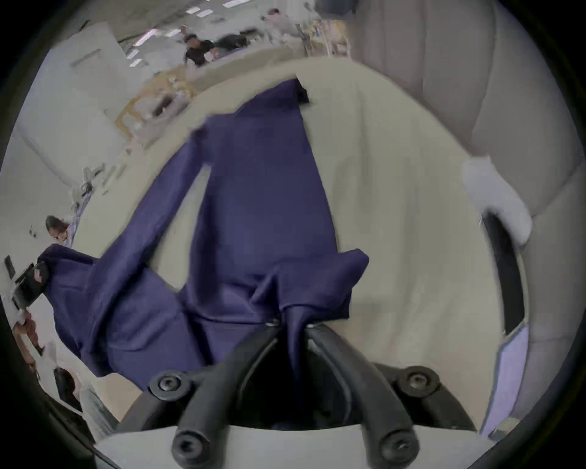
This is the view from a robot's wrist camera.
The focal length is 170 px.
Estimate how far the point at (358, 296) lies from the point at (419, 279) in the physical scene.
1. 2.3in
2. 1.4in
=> 1. 2.3in
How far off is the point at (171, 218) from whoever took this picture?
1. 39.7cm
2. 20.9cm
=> 2. 20.9cm
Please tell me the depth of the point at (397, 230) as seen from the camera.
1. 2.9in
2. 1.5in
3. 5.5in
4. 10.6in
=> 3. 5.5in
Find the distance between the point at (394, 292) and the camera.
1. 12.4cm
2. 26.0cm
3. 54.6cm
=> 1. 12.4cm
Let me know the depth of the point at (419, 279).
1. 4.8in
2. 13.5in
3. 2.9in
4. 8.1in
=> 1. 4.8in
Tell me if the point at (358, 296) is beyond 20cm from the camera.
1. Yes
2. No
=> 2. No
